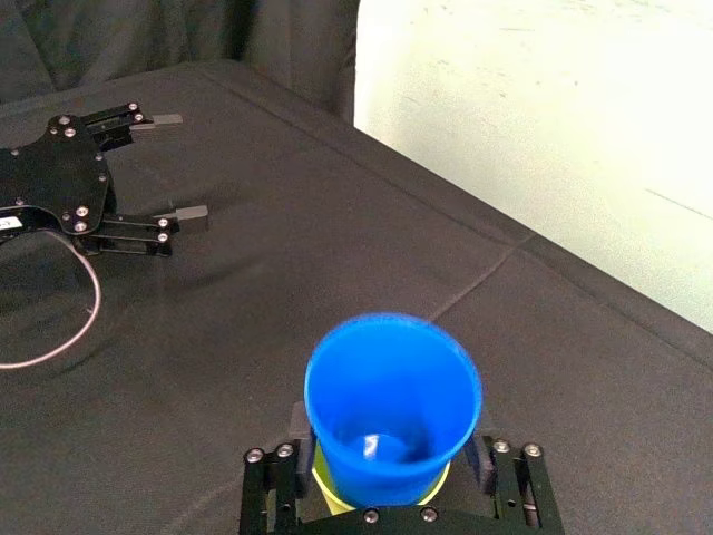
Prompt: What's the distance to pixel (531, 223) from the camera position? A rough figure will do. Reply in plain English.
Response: Seen from the camera, pixel (531, 223) lies at a depth of 74 centimetres.

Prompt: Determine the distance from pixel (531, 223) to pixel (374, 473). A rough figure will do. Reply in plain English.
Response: The distance separating pixel (531, 223) and pixel (374, 473) is roughly 68 centimetres.

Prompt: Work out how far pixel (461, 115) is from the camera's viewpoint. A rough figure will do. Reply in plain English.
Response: The distance between the lens and pixel (461, 115) is 74 centimetres.

